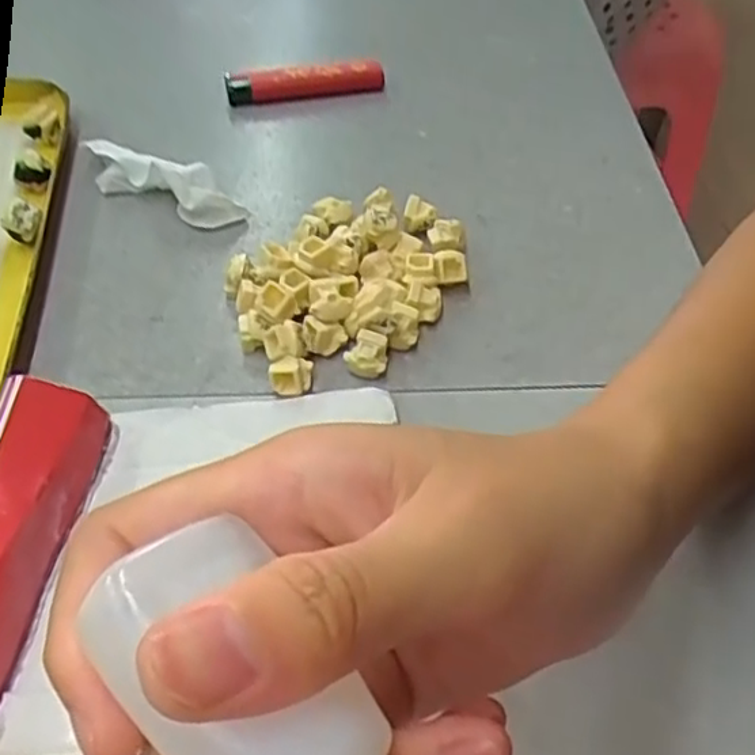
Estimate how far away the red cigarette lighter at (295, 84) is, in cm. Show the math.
Edges: (225, 91), (384, 74)
True size ≈ 8.0 cm
Apparent size = √((384 - 225)² + (91 - 74)²) = 160 px
Focal length ≈ 810 px
Distance = focal length × true size / apparent size = 810 × 8.0 / 160 = 40.5 cm
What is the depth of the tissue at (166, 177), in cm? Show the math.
Edges: (91, 152), (247, 210)
True size ≈ 7.1 cm
Apparent size = √((247 - 91)² + (210 - 152)²) = 166 px
Distance = focal length × true size / apparent size = 810 × 7.1 / 166 = 34.6 cm
